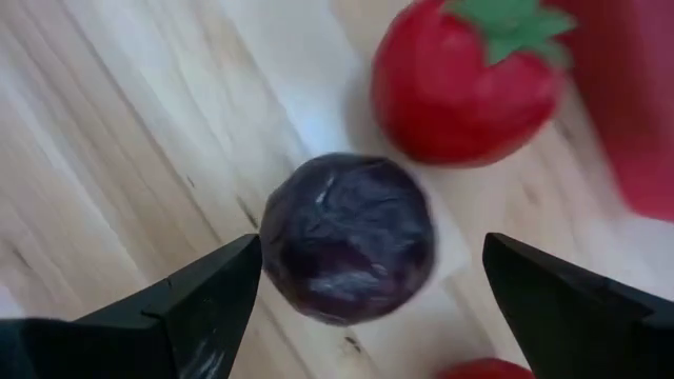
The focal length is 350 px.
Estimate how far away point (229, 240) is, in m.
0.151
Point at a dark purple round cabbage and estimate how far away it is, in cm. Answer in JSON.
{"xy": [348, 227], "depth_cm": 10.7}
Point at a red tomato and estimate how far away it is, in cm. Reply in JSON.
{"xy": [461, 108], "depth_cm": 10.9}
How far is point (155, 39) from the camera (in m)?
0.147
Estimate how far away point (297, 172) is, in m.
0.125
